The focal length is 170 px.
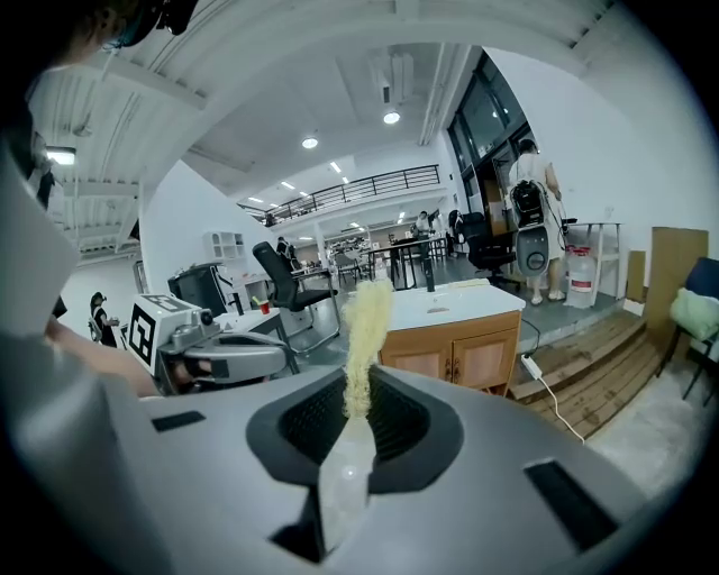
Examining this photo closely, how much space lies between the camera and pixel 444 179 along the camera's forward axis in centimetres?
527.0

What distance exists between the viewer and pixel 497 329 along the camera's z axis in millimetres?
517

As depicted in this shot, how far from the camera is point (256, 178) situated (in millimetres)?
6268

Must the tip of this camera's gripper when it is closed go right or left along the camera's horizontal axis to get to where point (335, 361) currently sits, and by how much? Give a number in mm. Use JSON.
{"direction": "left", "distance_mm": 192}

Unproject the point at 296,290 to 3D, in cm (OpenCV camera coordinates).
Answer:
(-51.1, 6.6, 130.1)

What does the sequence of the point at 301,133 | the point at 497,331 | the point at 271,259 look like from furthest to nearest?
the point at 301,133 → the point at 271,259 → the point at 497,331

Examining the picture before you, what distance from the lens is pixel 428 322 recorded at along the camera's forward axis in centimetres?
57.9

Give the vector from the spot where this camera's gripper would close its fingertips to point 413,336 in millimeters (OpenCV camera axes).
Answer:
(202, 144, 474)

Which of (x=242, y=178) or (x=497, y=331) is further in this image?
(x=242, y=178)

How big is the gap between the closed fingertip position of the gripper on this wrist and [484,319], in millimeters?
622

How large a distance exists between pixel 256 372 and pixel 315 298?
1.357 m

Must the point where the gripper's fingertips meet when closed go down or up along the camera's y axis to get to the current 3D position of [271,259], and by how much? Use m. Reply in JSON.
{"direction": "up", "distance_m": 0.230}

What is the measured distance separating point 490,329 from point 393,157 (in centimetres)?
745.4

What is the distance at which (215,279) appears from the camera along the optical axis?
190.2 cm

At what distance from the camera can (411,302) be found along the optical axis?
790 mm

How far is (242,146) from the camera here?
442.8 cm

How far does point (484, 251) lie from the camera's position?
1908 millimetres

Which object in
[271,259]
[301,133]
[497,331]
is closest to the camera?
[497,331]

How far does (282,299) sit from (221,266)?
1.533 metres

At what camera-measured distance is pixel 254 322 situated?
0.953 metres

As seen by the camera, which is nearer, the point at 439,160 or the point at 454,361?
the point at 454,361

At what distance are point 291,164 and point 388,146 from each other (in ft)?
13.301

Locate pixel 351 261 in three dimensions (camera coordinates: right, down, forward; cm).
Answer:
(-21.3, -50.1, 400.6)

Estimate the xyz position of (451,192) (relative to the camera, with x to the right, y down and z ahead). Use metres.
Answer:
(3.174, -3.122, 5.079)

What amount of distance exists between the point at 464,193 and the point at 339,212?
4498 mm

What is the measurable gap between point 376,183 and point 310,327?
6.229m
